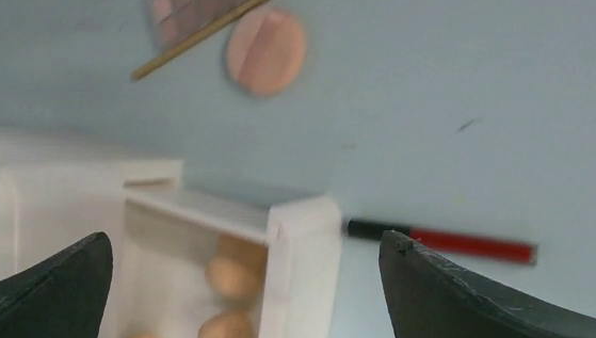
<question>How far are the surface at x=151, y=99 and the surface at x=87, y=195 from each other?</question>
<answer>~13.1 cm</answer>
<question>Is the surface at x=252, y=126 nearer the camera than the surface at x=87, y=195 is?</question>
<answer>No</answer>
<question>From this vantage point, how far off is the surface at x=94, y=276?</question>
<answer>~12.4 cm</answer>
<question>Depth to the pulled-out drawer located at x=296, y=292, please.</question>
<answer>~25.6 cm</answer>
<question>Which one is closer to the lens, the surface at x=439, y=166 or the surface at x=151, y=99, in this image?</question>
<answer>The surface at x=439, y=166</answer>
